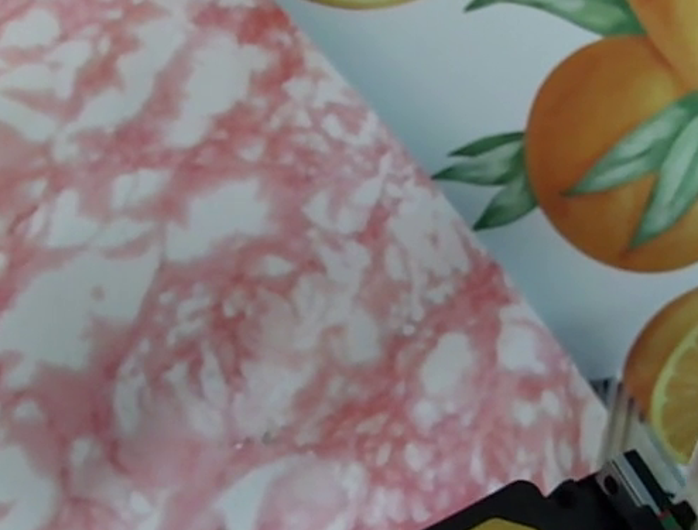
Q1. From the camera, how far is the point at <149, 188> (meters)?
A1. about 0.388 meters

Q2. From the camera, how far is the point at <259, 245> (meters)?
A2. about 0.428 meters

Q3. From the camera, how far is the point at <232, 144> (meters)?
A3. about 0.460 meters

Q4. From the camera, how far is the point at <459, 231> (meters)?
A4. about 0.608 meters

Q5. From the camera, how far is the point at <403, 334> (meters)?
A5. about 0.480 meters

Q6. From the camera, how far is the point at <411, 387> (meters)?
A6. about 0.457 meters

